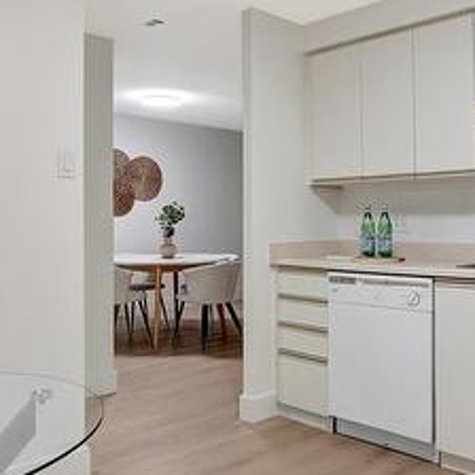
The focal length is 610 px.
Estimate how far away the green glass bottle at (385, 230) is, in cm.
348.0
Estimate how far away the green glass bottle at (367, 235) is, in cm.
352.9
